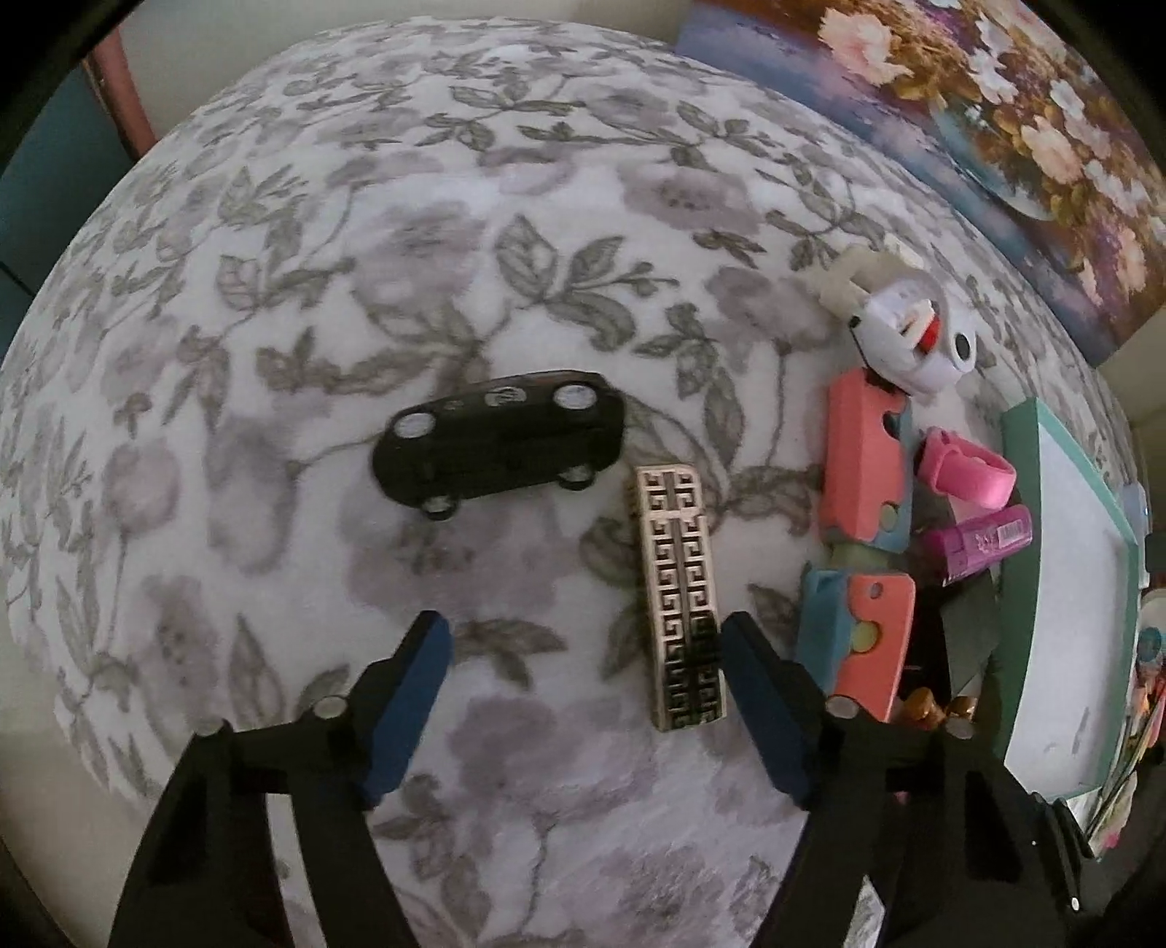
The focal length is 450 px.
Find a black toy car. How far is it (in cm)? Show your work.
Location: (511, 432)
Edge pixels: (372, 470), (624, 415)
Apparent span = √((624 - 372)² + (470 - 415)²) = 258 px
Physical span ≈ 7.3 cm
Distance from the camera = focal length × physical span / apparent span = 450 × 7.3 / 258 = 12.7 cm
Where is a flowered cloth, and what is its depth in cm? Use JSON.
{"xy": [410, 212], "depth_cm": 16.6}
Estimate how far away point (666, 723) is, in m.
0.118
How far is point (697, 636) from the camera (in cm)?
12.4
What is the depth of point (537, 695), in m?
0.129
